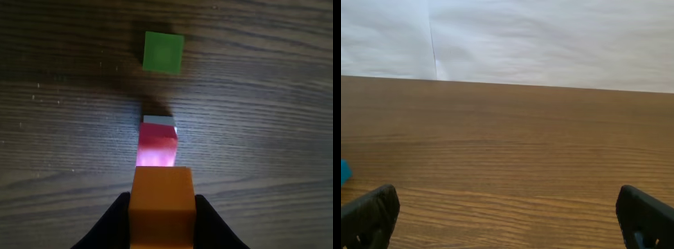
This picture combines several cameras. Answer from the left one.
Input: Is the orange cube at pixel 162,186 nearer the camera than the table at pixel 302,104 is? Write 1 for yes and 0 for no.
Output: 1
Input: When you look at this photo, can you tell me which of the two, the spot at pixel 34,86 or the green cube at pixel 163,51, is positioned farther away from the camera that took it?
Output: spot at pixel 34,86
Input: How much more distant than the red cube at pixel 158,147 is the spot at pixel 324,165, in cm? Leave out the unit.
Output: 7.9
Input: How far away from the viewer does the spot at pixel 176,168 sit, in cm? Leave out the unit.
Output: 10.3
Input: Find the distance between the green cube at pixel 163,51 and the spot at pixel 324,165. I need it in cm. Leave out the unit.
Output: 19.6
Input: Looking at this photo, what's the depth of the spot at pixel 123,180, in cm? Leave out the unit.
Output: 21.1
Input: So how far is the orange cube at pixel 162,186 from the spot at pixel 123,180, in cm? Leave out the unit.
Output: 12.9
